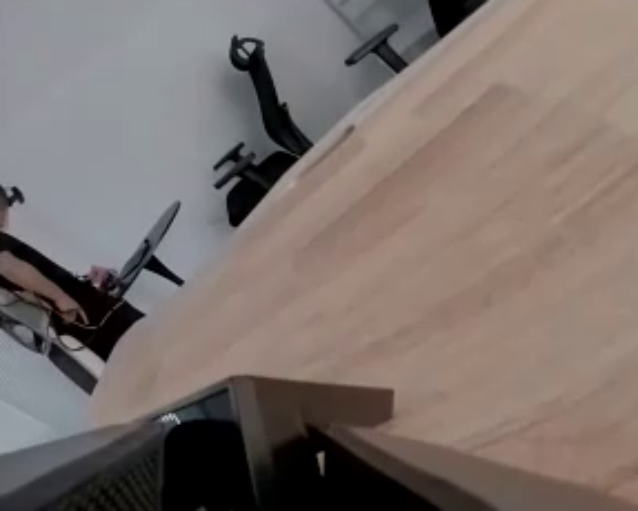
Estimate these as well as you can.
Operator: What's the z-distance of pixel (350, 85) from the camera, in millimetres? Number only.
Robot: 1973
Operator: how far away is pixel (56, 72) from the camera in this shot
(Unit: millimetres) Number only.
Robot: 1589
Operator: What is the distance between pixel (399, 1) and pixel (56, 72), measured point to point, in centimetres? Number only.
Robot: 213.8
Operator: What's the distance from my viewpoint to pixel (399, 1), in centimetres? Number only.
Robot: 168.9
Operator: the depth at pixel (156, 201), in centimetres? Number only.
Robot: 215.6
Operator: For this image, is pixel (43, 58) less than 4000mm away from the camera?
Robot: Yes
